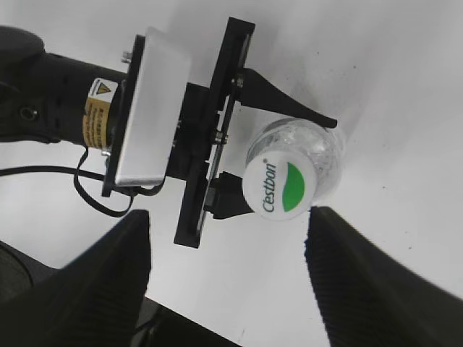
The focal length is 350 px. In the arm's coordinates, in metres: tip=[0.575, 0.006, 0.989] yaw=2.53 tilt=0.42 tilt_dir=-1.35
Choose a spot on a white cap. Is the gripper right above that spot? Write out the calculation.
White cap: at (280, 180)
Going straight down, the gripper lands at: (251, 209)
Gap right in the image ≈ 0.012 m
Gap up in the image ≈ 0.014 m
Image right, in the arm's axes = (cos(yaw), sin(yaw)) = (cos(2.53), sin(2.53)) = (-0.819, 0.574)
Image up, in the arm's axes = (-sin(yaw), cos(yaw)) = (-0.574, -0.819)
Move = gap right × image right + gap up × image up = 0.012 × (-0.819, 0.574) + 0.014 × (-0.574, -0.819) = (-0.018, -0.005) m
New position = tip + move = (0.575, 0.006) + (-0.018, -0.005) = (0.557, 0.001) m
Length of the move = √((-0.018)² + (-0.005)²) = 0.019 m
Lined up (within 0.02 m)? 0.019 < 0.02, so yes
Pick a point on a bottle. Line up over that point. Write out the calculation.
Bottle: at (293, 159)
Going straight down, the gripper lands at: (251, 209)
Gap right in the image ≈ 0.017 m
Gap up in the image ≈ 0.023 m
Image right, in the arm's axes = (cos(yaw), sin(yaw)) = (cos(2.53), sin(2.53)) = (-0.819, 0.574)
Image up, in the arm's axes = (-sin(yaw), cos(yaw)) = (-0.574, -0.819)
Move = gap right × image right + gap up × image up = 0.017 × (-0.819, 0.574) + 0.023 × (-0.574, -0.819) = (-0.027, -0.009) m
New position = tip + move = (0.575, 0.006) + (-0.027, -0.009) = (0.548, -0.003) m
Length of the move = √((-0.027)² + (-0.009)²) = 0.028 m
Already lined up (within 0.02 m)? 0.028 ≥ 0.02, so no
